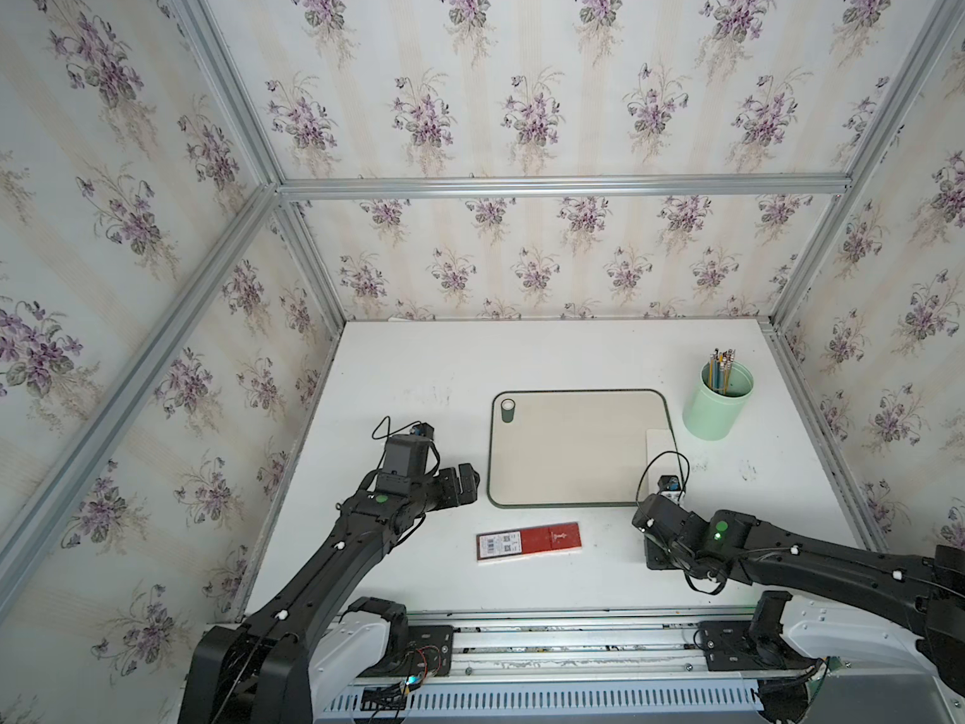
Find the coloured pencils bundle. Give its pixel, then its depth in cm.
(720, 362), 90.7 cm
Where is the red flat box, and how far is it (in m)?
(540, 541), 0.848 m
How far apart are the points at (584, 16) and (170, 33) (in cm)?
65.8
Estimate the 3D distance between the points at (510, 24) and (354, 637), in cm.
95.6
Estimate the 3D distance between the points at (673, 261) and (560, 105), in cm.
46.3
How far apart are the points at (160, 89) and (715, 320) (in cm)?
122.9
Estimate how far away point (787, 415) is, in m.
1.049
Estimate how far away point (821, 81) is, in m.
0.850
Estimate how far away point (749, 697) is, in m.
0.712
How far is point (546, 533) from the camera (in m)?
0.858
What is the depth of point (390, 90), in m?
0.848
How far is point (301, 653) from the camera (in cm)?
40.5
